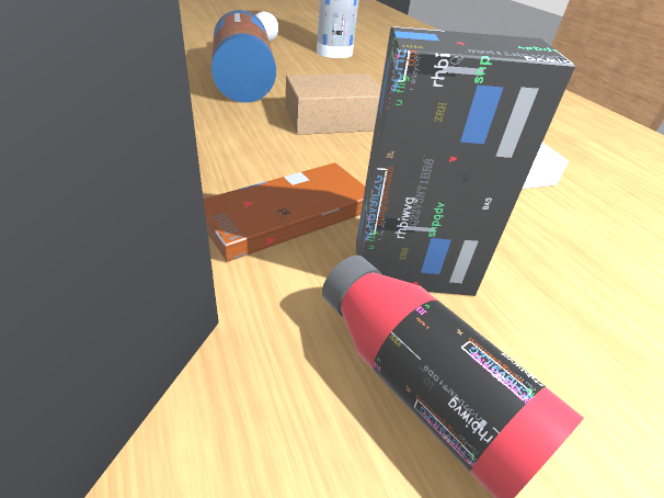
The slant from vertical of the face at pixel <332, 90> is 90 deg.
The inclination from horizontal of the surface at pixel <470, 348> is 2 deg.
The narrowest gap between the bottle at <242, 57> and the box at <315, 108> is 0.018 meters.
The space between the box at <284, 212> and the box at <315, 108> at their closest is 0.077 meters.
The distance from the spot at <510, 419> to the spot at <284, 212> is 0.177 meters.
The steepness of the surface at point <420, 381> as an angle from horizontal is 62 deg.
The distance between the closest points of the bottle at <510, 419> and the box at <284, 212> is 0.062 meters.
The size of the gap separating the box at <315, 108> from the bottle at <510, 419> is 0.204 meters.
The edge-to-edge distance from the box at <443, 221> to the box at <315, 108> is 0.160 meters.
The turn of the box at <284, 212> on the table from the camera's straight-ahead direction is 51 deg.
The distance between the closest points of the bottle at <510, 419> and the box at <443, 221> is 0.007 meters.
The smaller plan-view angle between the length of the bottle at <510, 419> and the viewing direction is 43 deg.
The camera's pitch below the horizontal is 41 deg.
